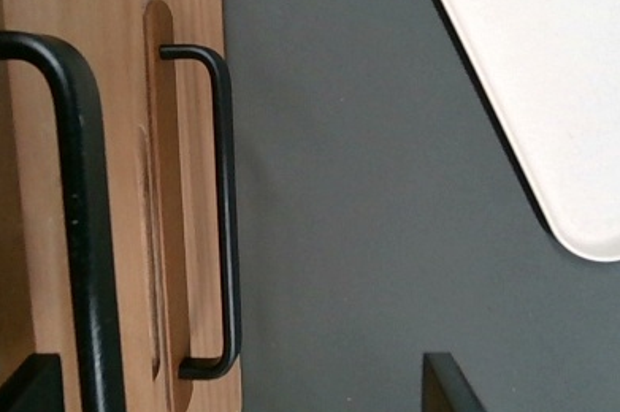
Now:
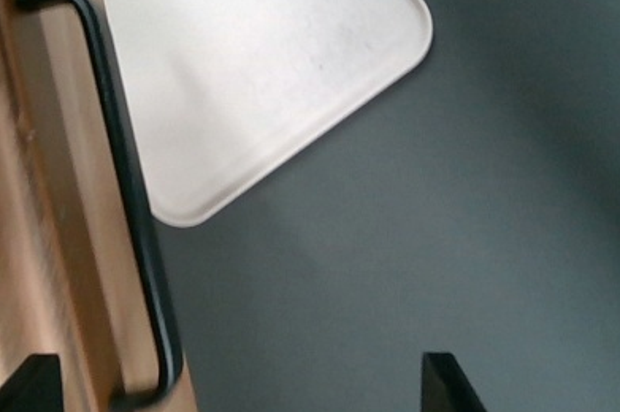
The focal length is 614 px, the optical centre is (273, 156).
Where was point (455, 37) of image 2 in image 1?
out of view
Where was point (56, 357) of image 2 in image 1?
on the gripper
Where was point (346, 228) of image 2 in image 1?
out of view
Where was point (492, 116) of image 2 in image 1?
out of view
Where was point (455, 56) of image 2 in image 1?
out of view
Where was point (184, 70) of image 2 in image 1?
out of view
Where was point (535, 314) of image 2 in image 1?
out of view
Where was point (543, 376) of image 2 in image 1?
out of view
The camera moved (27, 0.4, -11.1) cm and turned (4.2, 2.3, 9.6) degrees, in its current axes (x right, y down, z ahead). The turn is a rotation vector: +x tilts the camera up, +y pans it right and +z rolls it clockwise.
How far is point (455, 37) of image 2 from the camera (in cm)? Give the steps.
In image 1: out of view, so can't triangulate
Depth ≈ 46.5 cm
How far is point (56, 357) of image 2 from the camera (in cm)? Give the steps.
In image 1: it moves with the camera, so can't triangulate
Depth ≈ 13.9 cm
